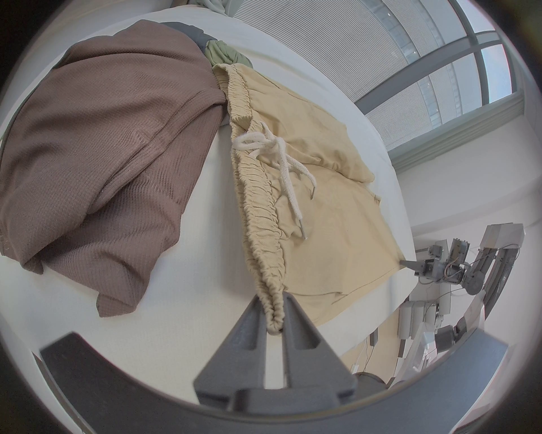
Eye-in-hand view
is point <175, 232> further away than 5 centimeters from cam Yes
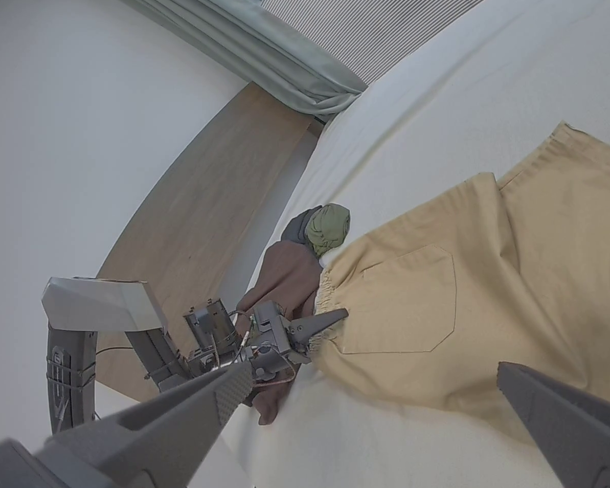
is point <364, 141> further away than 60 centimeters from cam Yes
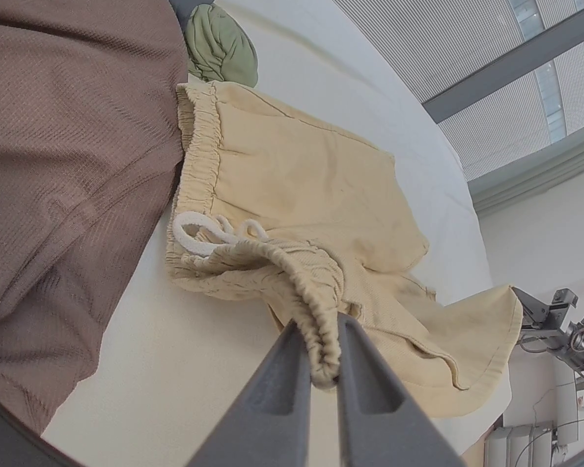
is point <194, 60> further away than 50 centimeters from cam No
